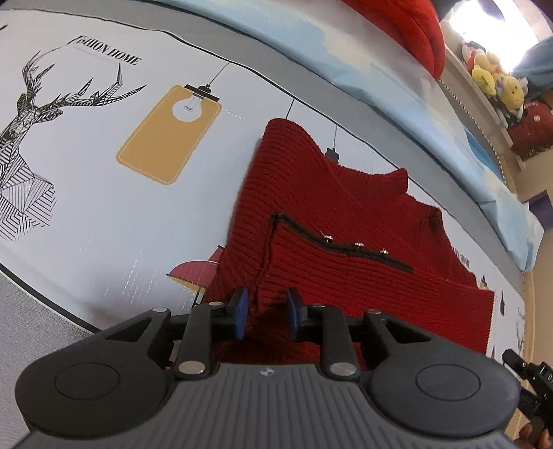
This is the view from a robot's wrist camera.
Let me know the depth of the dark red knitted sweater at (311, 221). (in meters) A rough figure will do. 0.21 meters
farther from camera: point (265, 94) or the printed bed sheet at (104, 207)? Point (265, 94)
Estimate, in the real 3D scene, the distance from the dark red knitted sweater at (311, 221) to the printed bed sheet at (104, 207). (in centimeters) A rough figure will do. 17 centimeters
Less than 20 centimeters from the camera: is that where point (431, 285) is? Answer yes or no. No
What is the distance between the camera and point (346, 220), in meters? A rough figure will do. 0.23 meters
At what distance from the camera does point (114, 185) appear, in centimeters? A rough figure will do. 18 centimeters
